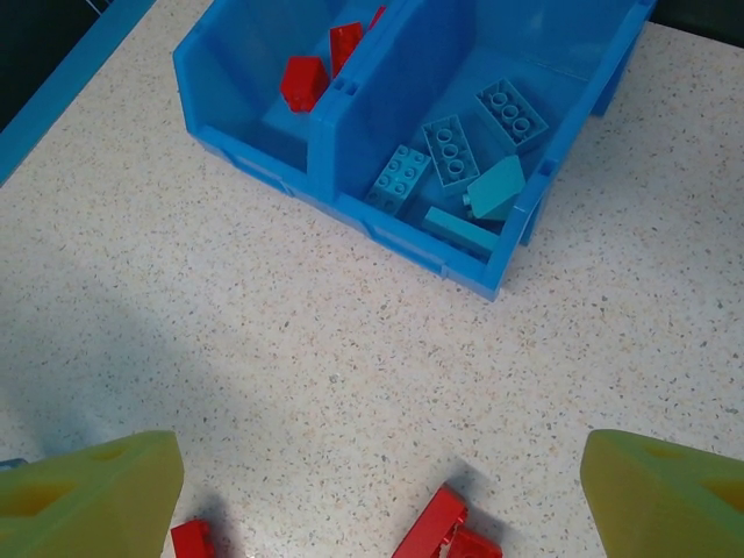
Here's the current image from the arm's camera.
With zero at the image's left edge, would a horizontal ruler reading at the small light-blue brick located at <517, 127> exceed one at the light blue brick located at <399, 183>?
yes
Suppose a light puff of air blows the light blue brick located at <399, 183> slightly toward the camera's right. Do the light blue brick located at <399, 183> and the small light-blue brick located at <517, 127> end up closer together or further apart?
closer together
